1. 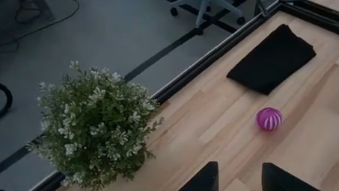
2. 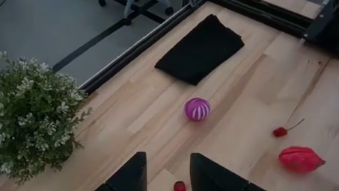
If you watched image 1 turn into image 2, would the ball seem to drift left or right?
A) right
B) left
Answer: B
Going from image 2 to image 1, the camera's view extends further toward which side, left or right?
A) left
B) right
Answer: A
